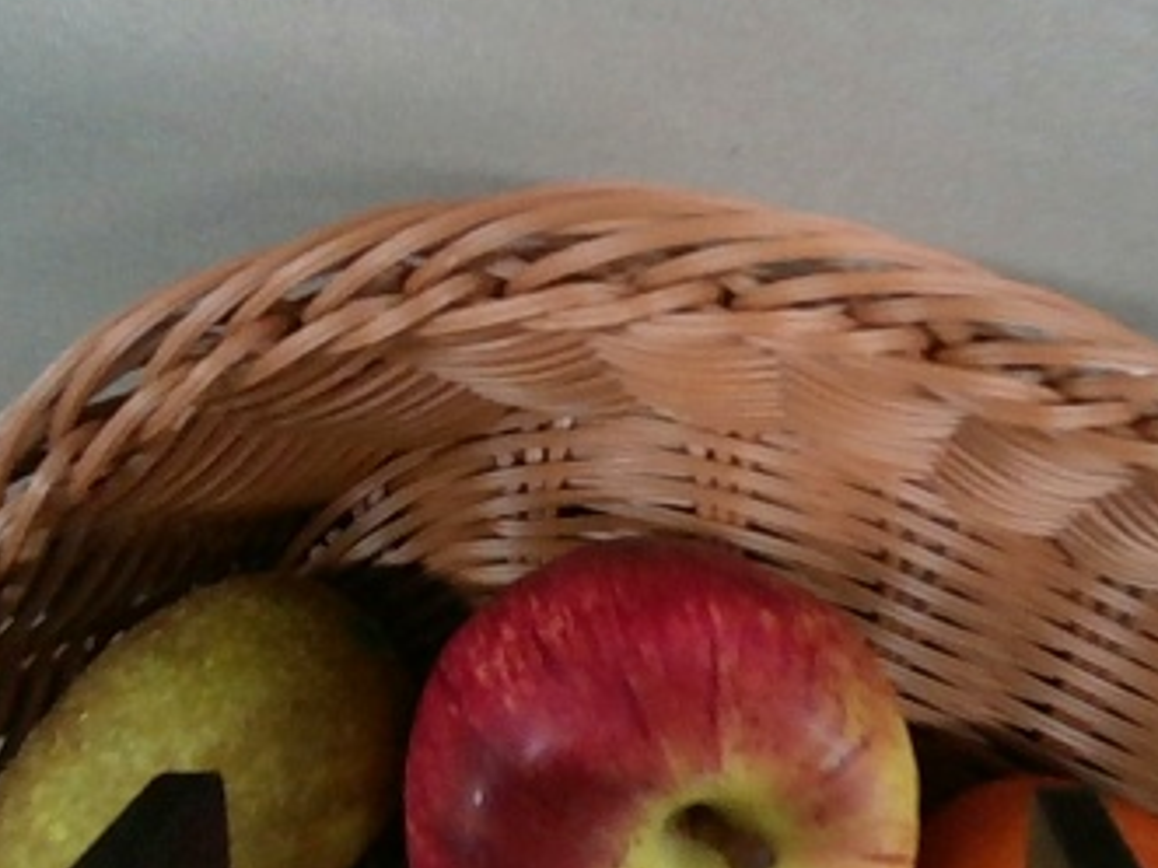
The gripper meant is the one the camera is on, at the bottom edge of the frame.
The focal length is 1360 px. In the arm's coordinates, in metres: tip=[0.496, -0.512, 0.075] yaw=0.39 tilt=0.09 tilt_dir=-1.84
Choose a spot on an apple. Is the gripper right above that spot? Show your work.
Apple: at (659, 747)
Spot straight below the gripper: (631, 851)
Offset right in the picture ≈ 0.004 m
Offset up in the picture ≈ 0.012 m
Picture right, in the arm's axes = (cos(yaw), sin(yaw)) = (cos(0.39), sin(0.39)) = (0.925, 0.380)
Picture up, in the arm's axes = (-sin(yaw), cos(yaw)) = (-0.380, 0.925)
Move = offset right × picture right + offset up × picture up = 0.004 × (0.925, 0.380) + 0.012 × (-0.380, 0.925) = (-0.001, 0.013) m
Goal = tip + move = (0.496, -0.512) + (-0.001, 0.013) = (0.495, -0.499) m
Distance to move = √((-0.001)² + 0.013²) = 0.013 m
Lined up (within 0.02 m)? 0.013 < 0.02, so yes
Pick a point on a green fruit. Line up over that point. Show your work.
Green fruit: at (264, 684)
Spot straight below the gripper: (631, 851)
Offset right in the picture ≈ -0.051 m
Offset up in the picture ≈ 0.016 m
Picture right, in the arm's axes = (cos(yaw), sin(yaw)) = (cos(0.39), sin(0.39)) = (0.925, 0.380)
Picture up, in the arm's axes = (-sin(yaw), cos(yaw)) = (-0.380, 0.925)
Move = offset right × picture right + offset up × picture up = -0.051 × (0.925, 0.380) + 0.016 × (-0.380, 0.925) = (-0.053, -0.005) m
Goal = tip + move = (0.496, -0.512) + (-0.053, -0.005) = (0.443, -0.517) m
Distance to move = √((-0.053)² + (-0.005)²) = 0.053 m
Lined up before moving (within 0.02 m)? 0.053 ≥ 0.02, so no
